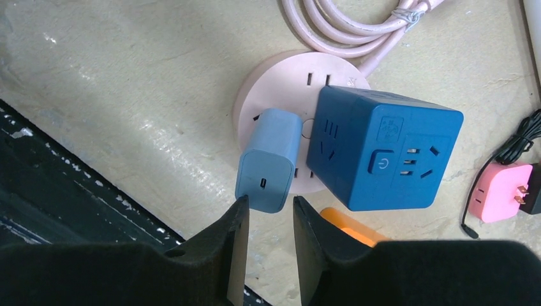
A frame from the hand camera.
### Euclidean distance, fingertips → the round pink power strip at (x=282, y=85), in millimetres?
The round pink power strip at (x=282, y=85) sits 77 mm from the gripper's fingertips.

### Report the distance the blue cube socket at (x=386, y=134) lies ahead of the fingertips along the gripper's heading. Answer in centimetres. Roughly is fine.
The axial distance from the jaws to the blue cube socket at (x=386, y=134) is 2 cm.

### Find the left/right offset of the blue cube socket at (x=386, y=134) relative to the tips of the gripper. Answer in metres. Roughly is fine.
For the fingers to line up with the blue cube socket at (x=386, y=134), the hand should shift 0.06 m to the right.

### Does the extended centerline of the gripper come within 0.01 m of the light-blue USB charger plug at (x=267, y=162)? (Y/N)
N.

